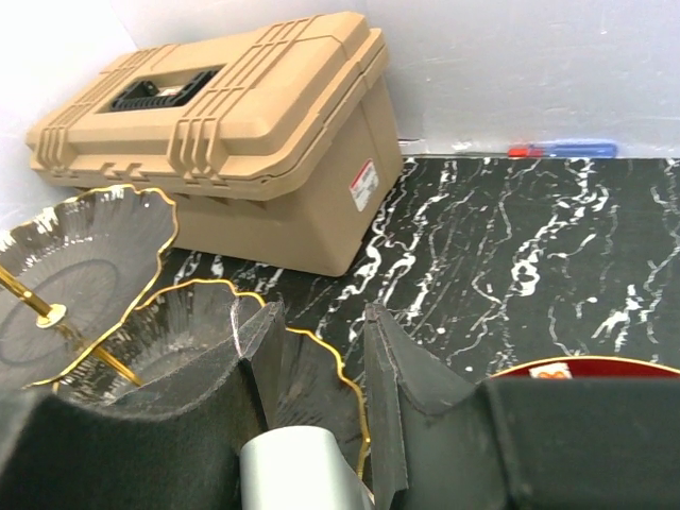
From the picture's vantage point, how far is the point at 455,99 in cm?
57.7

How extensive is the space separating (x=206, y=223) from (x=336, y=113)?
8.63 inches

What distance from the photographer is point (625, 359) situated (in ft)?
1.097

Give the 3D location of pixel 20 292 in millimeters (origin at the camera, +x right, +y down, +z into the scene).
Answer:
(-170, 20, 244)

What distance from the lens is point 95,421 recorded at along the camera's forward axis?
0.034 meters

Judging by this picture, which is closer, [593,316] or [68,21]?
[593,316]

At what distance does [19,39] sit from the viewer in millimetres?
605

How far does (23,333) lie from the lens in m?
0.257

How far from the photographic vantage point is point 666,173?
1.528 feet

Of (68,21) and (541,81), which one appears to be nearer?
(541,81)

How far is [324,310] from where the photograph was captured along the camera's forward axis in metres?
0.509

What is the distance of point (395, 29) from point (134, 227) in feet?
1.381

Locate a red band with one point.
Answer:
(363,183)

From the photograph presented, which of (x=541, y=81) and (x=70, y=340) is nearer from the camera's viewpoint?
(x=70, y=340)

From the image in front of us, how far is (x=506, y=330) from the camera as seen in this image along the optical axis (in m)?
0.416

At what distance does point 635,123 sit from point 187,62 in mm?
514

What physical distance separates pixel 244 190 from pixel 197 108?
10.0 cm

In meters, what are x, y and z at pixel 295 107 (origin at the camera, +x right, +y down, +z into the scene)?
(-0.038, -0.128, 0.403)
